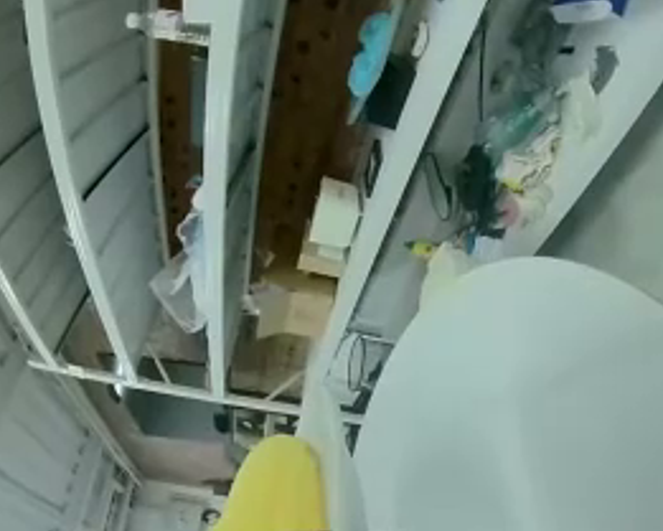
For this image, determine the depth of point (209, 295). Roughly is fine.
119cm
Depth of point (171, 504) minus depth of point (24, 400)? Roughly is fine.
157cm
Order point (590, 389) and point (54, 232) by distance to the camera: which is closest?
point (590, 389)
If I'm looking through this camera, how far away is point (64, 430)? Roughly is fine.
314cm
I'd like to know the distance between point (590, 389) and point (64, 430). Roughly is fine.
432cm
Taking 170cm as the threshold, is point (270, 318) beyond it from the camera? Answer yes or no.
no
